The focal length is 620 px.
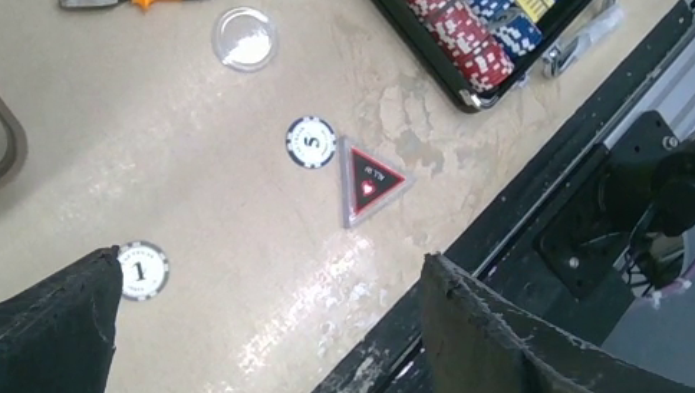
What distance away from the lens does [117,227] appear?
1.351ft

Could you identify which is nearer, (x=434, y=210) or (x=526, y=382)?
(x=526, y=382)

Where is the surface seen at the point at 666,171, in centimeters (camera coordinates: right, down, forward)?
(24.6, -2.0, 49.4)

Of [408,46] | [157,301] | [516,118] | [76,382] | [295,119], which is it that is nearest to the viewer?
[76,382]

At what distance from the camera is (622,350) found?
57.7 centimetres

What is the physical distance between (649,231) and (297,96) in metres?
0.316

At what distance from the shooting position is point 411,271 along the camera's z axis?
1.655 feet

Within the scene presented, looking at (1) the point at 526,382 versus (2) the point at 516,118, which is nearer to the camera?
(1) the point at 526,382

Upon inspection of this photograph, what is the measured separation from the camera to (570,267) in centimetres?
55.8

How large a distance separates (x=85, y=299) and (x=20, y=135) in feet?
0.673

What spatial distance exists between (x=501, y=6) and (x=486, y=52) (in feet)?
0.147

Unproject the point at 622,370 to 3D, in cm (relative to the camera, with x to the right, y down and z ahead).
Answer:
(3.6, 2.3, 8.5)

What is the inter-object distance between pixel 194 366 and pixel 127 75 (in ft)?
0.685

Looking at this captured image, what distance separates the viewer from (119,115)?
417 mm

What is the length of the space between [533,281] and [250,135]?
27.5 cm

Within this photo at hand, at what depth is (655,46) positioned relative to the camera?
64.4 cm

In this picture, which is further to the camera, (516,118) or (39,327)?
(516,118)

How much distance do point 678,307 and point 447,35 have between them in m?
0.352

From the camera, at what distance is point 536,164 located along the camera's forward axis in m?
0.565

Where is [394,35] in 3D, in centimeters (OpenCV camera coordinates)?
(3.8, -13.5, 51.3)

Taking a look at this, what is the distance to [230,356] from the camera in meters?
0.438

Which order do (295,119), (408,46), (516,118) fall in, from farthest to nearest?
(516,118), (408,46), (295,119)

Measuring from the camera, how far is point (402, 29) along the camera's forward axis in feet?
1.636
